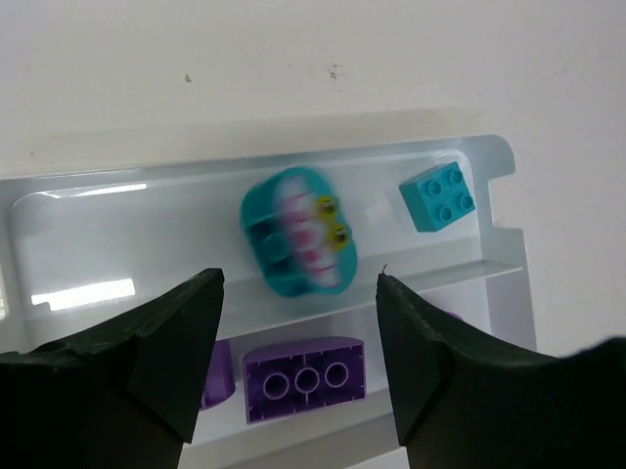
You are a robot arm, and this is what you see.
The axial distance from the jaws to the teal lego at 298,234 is 3 cm.
